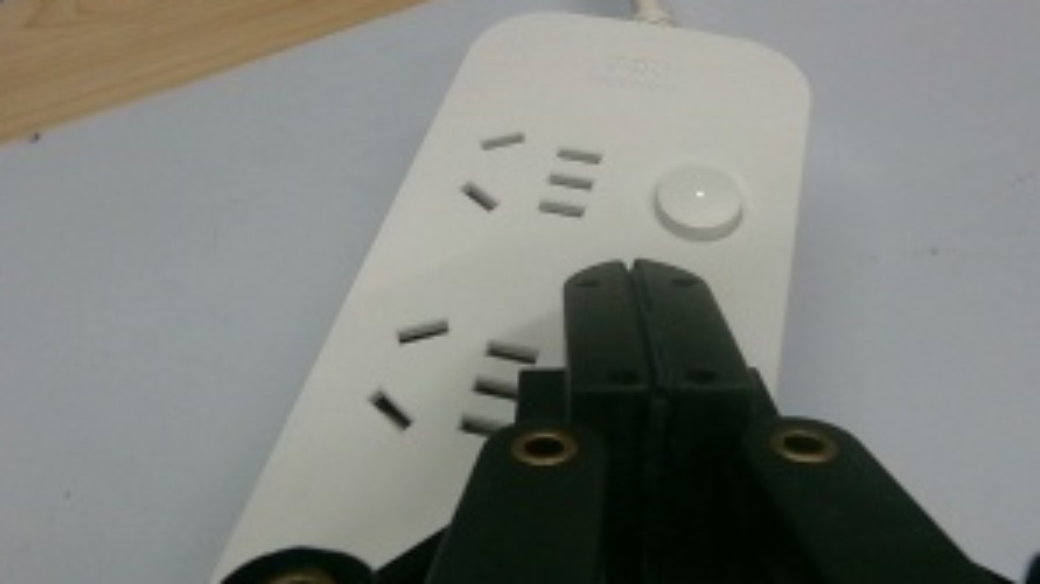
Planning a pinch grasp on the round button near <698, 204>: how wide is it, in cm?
Approximately 1.4 centimetres.
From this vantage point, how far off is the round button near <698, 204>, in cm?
Approximately 12.5 centimetres.
